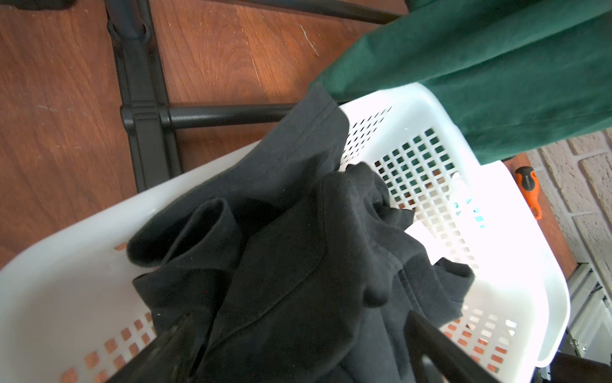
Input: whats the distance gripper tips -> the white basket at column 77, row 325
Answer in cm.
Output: 11.2 cm.
